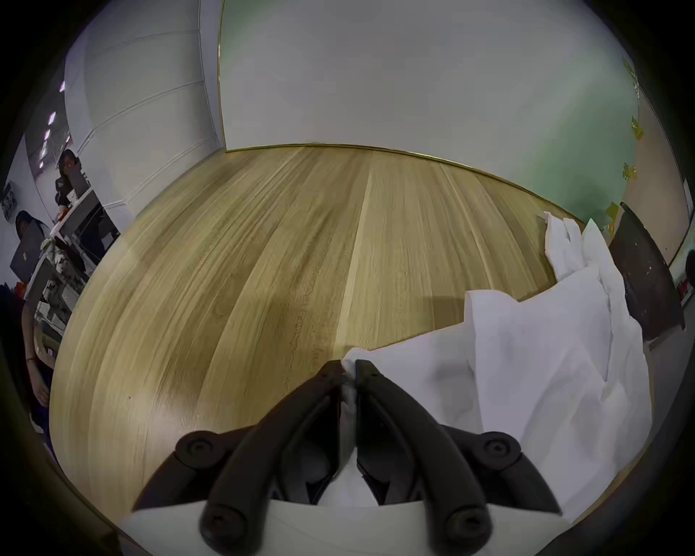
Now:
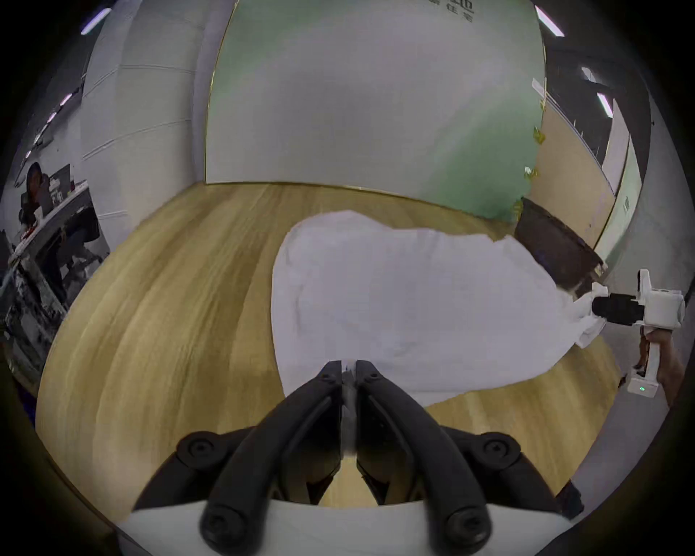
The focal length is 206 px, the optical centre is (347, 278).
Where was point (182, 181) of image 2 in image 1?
[199, 151]
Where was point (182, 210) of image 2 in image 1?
[186, 190]
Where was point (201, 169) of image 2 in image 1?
[220, 135]
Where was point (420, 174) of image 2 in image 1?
[508, 146]
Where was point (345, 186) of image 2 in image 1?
[407, 151]
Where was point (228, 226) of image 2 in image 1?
[224, 216]
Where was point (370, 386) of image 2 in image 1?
on the gripper
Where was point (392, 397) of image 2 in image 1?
on the gripper
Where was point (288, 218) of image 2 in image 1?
[311, 201]
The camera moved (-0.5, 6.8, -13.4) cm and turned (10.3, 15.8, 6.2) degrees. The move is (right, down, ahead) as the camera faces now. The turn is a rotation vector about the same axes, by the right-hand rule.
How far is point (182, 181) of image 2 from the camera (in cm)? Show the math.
In image 1: (199, 151)
Lens distortion: too large to triangulate
Estimated depth ~ 41.1 cm
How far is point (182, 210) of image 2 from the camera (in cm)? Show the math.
In image 1: (186, 190)
Lens distortion: too large to triangulate
Estimated depth ~ 33.1 cm
